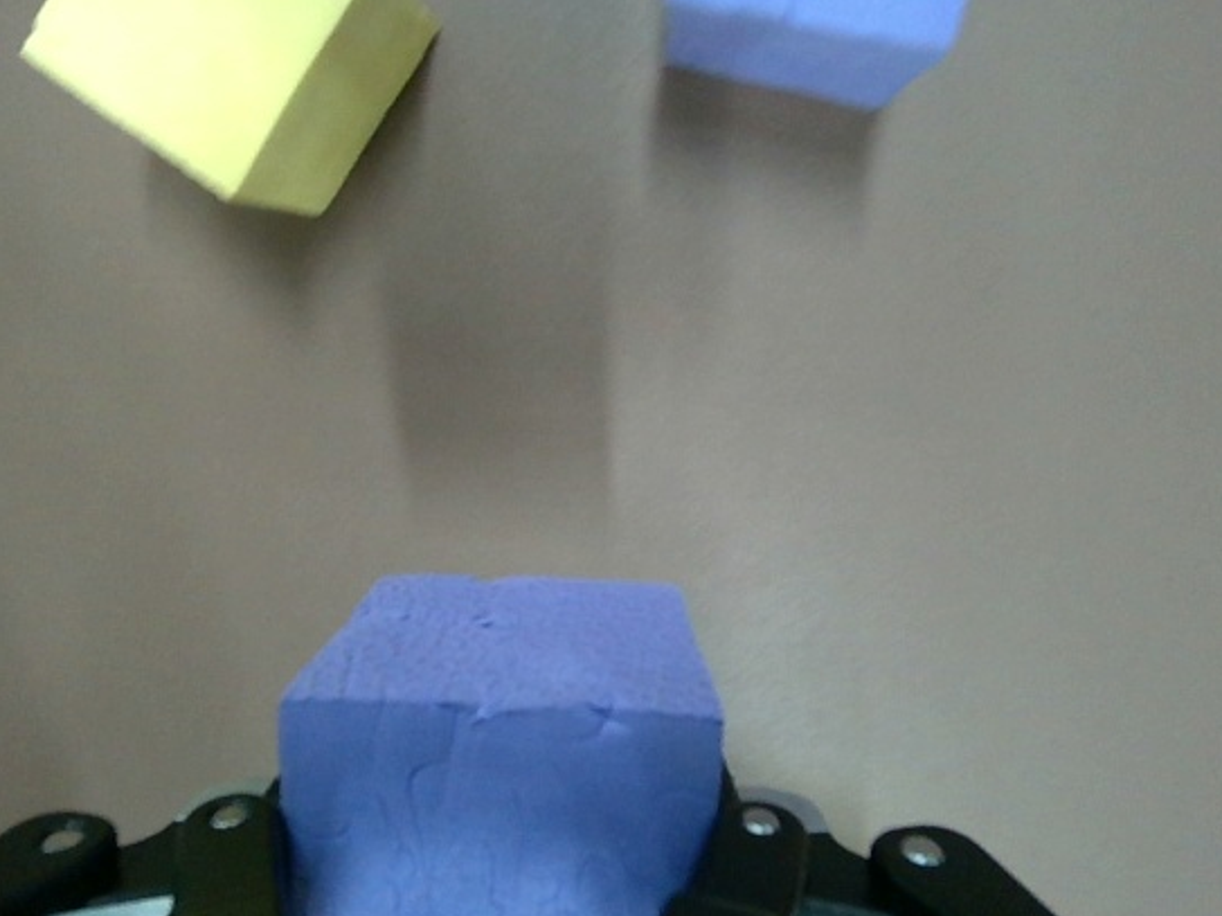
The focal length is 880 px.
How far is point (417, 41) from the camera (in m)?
0.239
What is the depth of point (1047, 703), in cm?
26.9
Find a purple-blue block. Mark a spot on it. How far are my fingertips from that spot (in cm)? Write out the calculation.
Where the fingertips would meet: at (519, 769), depth ≈ 16.4 cm
Purple-blue block: at (505, 743), depth ≈ 11.1 cm
Ahead = object depth - fingertip depth = 11.1 - 16.4 = -5.3 cm
Right of the fingertips ≈ 0.2 cm
Down from the fingertips ≈ -2.4 cm
Distance = √(ahead² + right² + down²) = √((-5.3)² + 0.2² + (-2.4)²) = 5.8 cm
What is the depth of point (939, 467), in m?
0.259
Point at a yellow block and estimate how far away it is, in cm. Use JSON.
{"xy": [223, 23], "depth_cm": 19.5}
